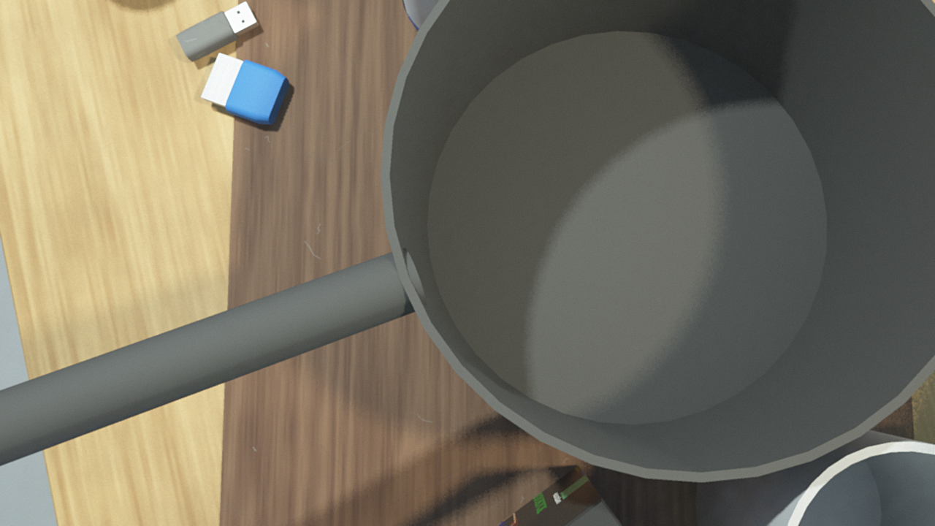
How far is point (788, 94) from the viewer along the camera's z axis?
349mm

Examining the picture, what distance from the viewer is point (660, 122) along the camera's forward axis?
0.361m

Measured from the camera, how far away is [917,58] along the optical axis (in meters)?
0.265

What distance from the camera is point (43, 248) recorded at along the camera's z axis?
14.53 inches

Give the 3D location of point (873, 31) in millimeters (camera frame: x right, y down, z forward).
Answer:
(149, -85, 277)

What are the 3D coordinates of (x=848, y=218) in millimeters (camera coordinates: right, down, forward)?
(168, -20, 333)

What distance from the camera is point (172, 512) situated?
0.354 meters

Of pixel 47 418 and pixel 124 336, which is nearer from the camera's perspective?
pixel 47 418

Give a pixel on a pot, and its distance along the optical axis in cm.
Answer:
(620, 235), 35.6 cm

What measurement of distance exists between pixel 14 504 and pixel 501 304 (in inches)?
34.87

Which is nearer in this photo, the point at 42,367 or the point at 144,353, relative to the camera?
the point at 144,353

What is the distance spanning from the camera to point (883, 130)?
0.976 feet

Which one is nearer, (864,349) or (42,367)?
(864,349)

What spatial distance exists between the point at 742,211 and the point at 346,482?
225 millimetres

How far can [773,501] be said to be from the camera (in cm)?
26.3

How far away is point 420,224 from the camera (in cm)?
32.9

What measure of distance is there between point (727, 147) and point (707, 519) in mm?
171

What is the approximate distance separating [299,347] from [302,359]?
0.120 metres
